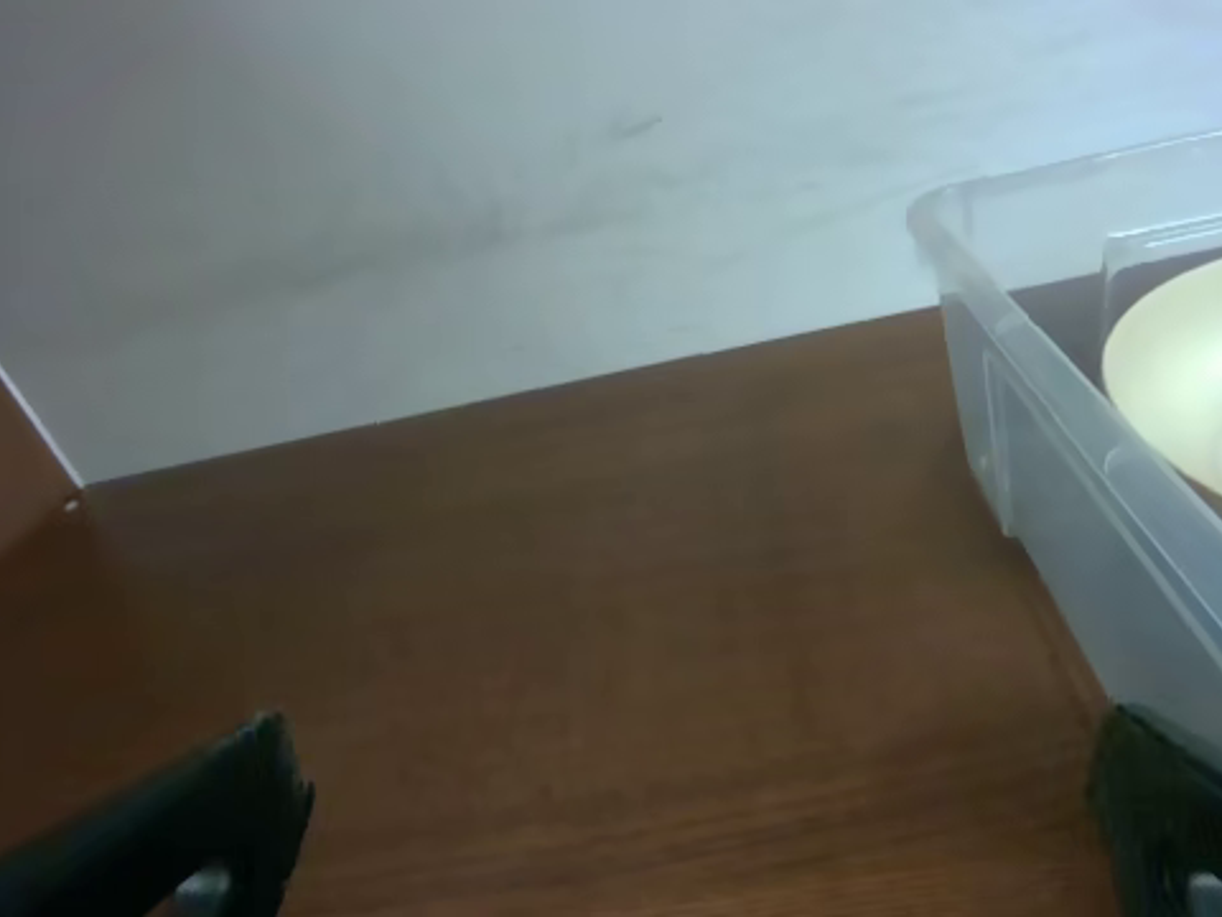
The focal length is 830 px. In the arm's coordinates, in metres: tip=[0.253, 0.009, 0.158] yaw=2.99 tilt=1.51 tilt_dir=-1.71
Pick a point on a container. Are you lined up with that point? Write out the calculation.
Container: at (1050, 243)
Spot straight below the gripper: below the picture
Offset right in the picture ≈ 0.154 m
Offset up in the picture ≈ 0.325 m
Picture right, in the arm's axes = (cos(yaw), sin(yaw)) = (cos(2.99), sin(2.99)) = (-0.989, 0.151)
Picture up, in the arm's axes = (-sin(yaw), cos(yaw)) = (-0.151, -0.989)
Move = offset right * picture right + offset up * picture up = 0.154 * (-0.989, 0.151) + 0.325 * (-0.151, -0.989) = (-0.201, -0.298) m
Target = tip + move = (0.253, 0.009) + (-0.201, -0.298) = (0.052, -0.289) m
Distance to move = sqrt((-0.201)^2 + (-0.298)^2) = 0.359 m
Lined up (within 0.02 m)? 0.359 >= 0.02, so no
